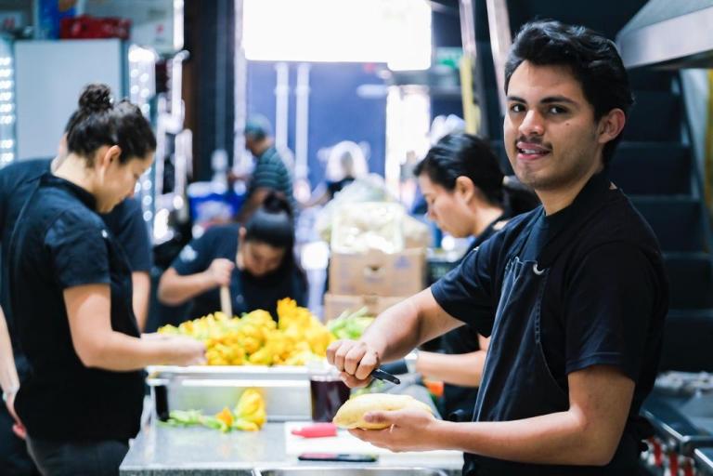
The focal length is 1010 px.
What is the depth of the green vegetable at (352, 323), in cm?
380.1
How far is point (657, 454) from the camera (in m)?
3.85
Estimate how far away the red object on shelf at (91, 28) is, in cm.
539.1
